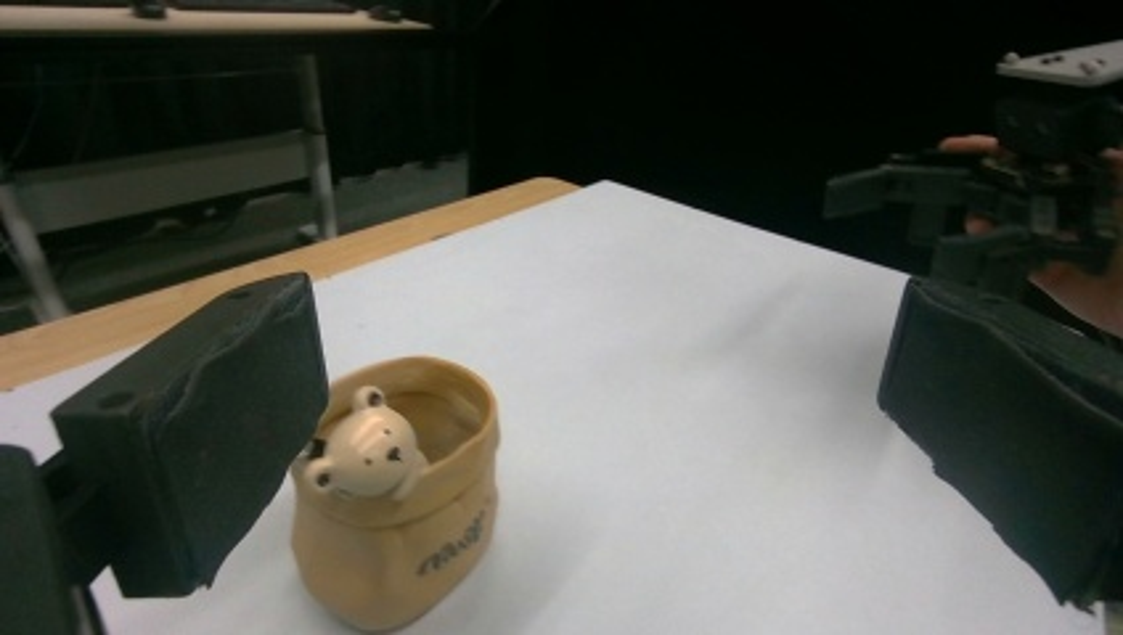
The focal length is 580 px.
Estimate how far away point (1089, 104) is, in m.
0.283
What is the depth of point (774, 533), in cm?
28.4
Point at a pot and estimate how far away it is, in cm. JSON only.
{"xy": [401, 517], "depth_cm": 19.7}
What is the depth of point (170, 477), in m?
0.057
